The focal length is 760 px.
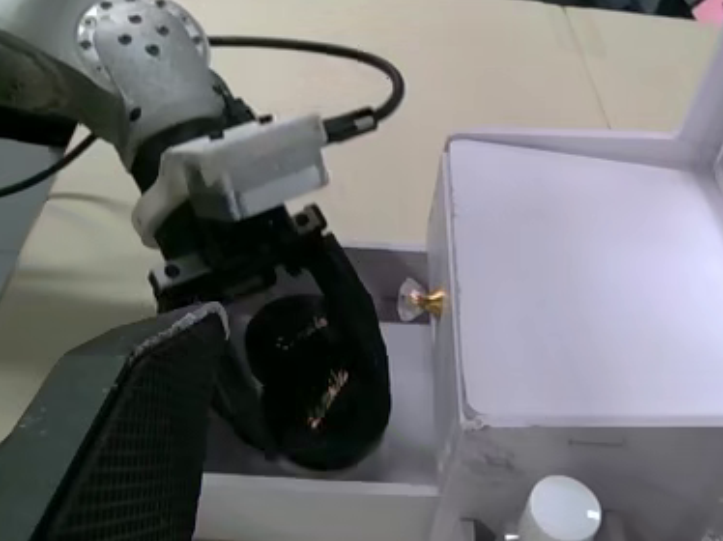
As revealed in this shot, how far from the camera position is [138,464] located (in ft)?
0.24

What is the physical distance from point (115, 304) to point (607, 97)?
1.398 ft

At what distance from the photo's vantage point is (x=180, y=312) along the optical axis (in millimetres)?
98

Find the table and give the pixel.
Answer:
[323,99]

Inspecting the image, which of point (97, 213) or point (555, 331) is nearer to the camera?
point (555, 331)

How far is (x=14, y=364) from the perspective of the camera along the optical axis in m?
0.39

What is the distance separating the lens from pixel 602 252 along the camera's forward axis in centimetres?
31.0

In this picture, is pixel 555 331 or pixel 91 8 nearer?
pixel 555 331

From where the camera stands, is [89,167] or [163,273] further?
[89,167]

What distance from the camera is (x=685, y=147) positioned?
35.2 centimetres

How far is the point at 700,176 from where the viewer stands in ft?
1.15

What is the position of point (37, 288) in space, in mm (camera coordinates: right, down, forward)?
(-174, 10, 425)

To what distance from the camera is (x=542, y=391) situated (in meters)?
0.26

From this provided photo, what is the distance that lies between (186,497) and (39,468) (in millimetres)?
26

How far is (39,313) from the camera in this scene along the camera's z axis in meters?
0.41

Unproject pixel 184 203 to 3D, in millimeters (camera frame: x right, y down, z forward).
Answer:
(-67, -25, 295)

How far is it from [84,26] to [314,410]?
0.18m

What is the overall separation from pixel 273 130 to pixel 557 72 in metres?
0.45
